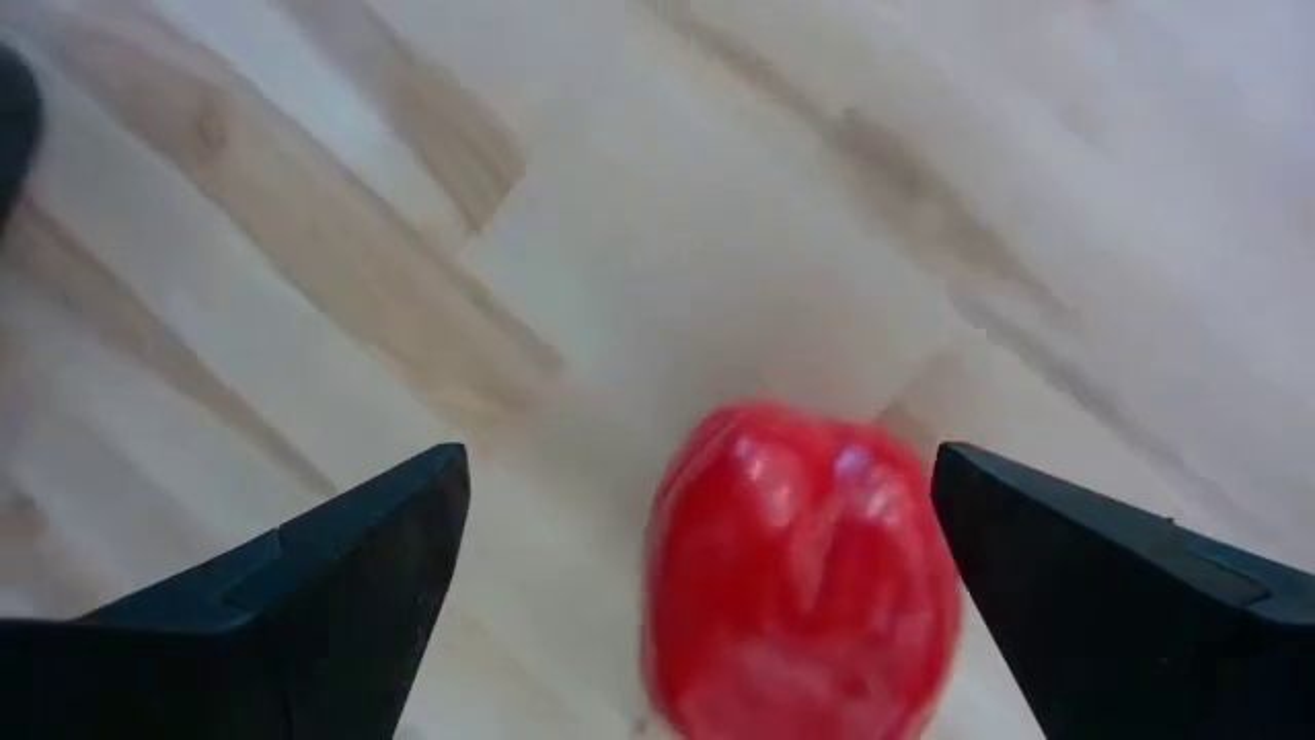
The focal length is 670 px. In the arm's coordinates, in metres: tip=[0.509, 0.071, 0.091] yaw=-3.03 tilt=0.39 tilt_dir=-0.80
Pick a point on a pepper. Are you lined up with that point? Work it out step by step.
Pepper: at (802, 566)
Going straight down, the gripper lands at: (742, 448)
Error right in the image ≈ 0.014 m
Error up in the image ≈ -0.023 m
Image right, in the arm's axes = (cos(yaw), sin(yaw)) = (cos(-3.03), sin(-3.03)) = (-0.994, -0.111)
Image up, in the arm's axes = (-sin(yaw), cos(yaw)) = (0.111, -0.994)
Move = error right * image right + error up * image up = 0.014 * (-0.994, -0.111) + (-0.023) * (0.111, -0.994) = (-0.016, 0.021) m
Target = tip + move = (0.509, 0.071) + (-0.016, 0.021) = (0.493, 0.092) m
Distance to move = sqrt((-0.016)^2 + 0.021^2) = 0.026 m
Lined up (within 0.02 m)? 0.026 >= 0.02, so no
